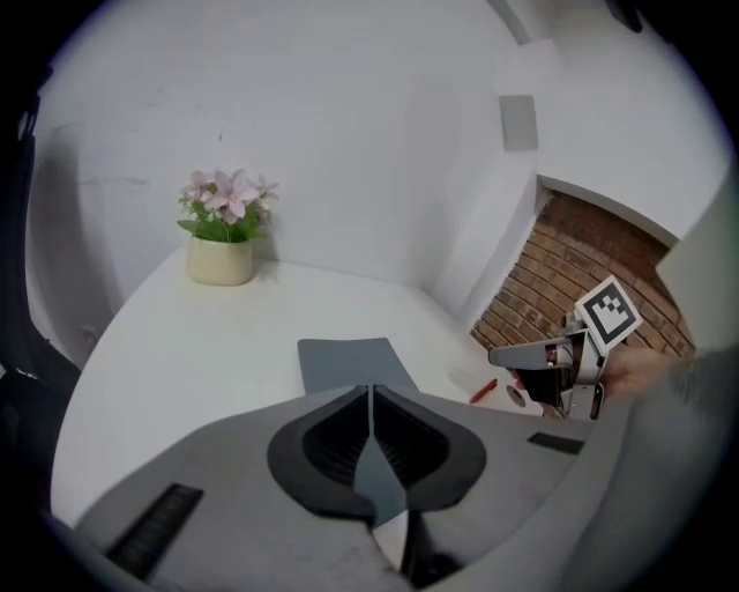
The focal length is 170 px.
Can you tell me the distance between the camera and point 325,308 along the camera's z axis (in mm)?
344

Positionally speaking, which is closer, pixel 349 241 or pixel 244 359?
pixel 244 359

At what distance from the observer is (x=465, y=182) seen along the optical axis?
548mm

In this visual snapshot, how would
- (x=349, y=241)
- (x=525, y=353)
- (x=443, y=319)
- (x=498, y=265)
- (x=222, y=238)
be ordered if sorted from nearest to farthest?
(x=525, y=353)
(x=222, y=238)
(x=349, y=241)
(x=443, y=319)
(x=498, y=265)

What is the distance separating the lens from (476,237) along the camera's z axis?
648 millimetres

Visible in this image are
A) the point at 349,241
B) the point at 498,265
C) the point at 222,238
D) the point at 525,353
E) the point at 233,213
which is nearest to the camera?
the point at 525,353

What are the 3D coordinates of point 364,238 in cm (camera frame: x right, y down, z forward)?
(-2.2, -17.7, 51.5)

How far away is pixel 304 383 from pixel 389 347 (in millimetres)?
157

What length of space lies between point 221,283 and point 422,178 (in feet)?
1.966

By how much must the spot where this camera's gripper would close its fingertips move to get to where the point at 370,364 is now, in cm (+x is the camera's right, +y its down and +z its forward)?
(-1.0, 4.5, 13.2)

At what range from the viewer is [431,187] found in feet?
1.669

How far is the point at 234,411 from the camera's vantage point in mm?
128

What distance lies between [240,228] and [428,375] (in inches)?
16.47

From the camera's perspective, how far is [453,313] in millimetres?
711

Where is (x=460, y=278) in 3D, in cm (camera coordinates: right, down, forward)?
(38.2, -8.0, 70.1)

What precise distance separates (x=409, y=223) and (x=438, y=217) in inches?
5.22

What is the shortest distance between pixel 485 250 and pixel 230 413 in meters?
0.831

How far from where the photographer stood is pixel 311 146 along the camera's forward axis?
0.322m

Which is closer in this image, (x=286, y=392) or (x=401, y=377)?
(x=286, y=392)

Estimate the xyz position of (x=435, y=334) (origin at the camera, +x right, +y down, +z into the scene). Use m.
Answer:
(0.168, 0.100, 0.433)

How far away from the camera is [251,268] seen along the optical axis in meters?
0.317

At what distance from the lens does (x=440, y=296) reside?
770 mm

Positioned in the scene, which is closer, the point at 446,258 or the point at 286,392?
the point at 286,392

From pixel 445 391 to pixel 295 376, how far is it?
243 mm

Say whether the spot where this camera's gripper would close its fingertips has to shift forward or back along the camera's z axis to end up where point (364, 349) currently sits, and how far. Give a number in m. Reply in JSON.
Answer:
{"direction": "forward", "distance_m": 0.154}

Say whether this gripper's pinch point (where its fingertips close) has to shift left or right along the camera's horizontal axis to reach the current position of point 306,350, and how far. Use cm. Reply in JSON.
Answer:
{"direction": "left", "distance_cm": 9.4}

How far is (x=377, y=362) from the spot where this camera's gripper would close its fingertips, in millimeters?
147
